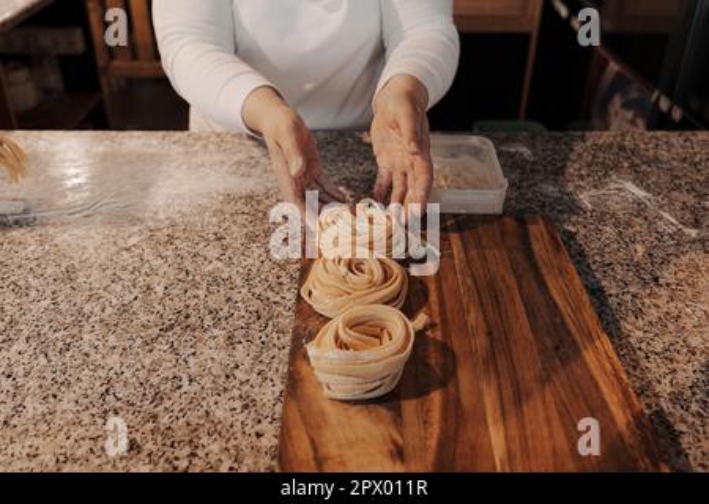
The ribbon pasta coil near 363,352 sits thirty-one inches from the camera.
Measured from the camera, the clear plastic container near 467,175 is forty inches away.
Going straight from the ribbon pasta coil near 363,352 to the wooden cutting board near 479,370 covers four inches.
